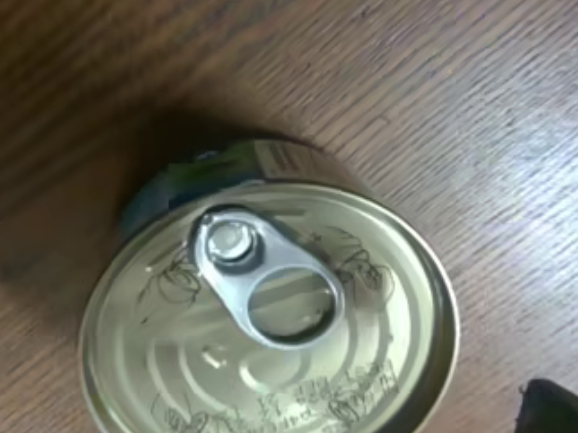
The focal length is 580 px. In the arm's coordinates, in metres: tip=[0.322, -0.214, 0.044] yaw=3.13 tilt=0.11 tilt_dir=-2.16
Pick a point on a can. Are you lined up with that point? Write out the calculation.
Can: pixel (268, 336)
Where the gripper would land: (214, 332)
Offset right in the image ~ 0.011 m
Offset up in the image ~ -0.001 m
Image right, in the arm's axes = (cos(yaw), sin(yaw)) = (cos(3.13), sin(3.13)) = (-1.000, 0.012)
Image up, in the arm's axes = (-sin(yaw), cos(yaw)) = (-0.012, -1.000)
Move = offset right * image right + offset up * image up = 0.011 * (-1.000, 0.012) + (-0.001) * (-0.012, -1.000) = (-0.011, 0.001) m
New position = tip + move = (0.322, -0.214) + (-0.011, 0.001) = (0.311, -0.213) m
Length of the move = sqrt((-0.011)**2 + 0.001**2) = 0.011 m
Lined up (within 0.02 m)? 0.011 < 0.02, so yes
